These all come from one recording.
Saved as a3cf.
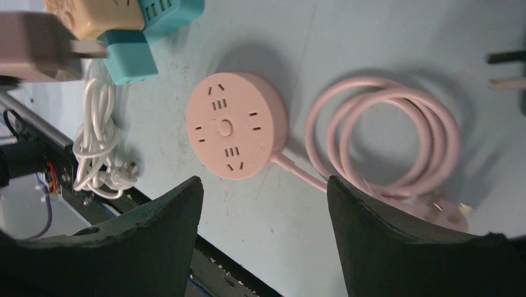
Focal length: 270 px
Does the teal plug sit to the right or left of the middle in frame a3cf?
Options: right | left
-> left
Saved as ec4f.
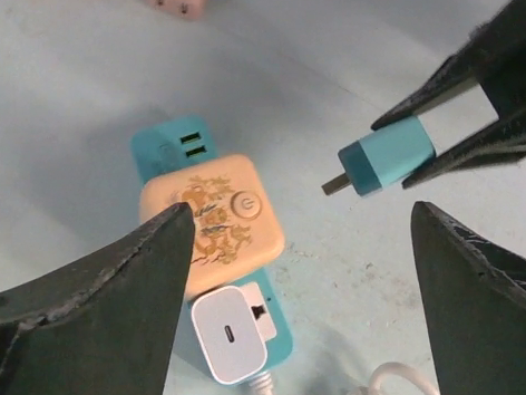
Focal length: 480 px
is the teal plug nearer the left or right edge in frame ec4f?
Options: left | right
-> right
